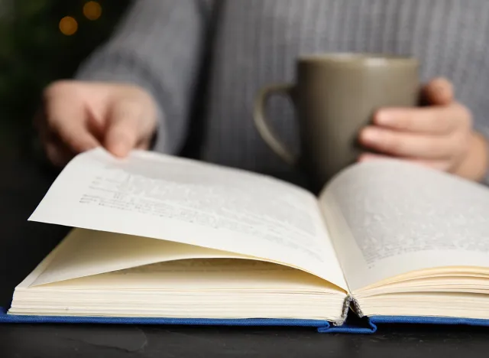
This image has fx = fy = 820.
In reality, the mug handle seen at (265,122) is 0.03 m wide.
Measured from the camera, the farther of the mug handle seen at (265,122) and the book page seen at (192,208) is the mug handle.
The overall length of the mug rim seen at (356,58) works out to 0.08 m.
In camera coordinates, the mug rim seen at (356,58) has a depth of 0.54 m.
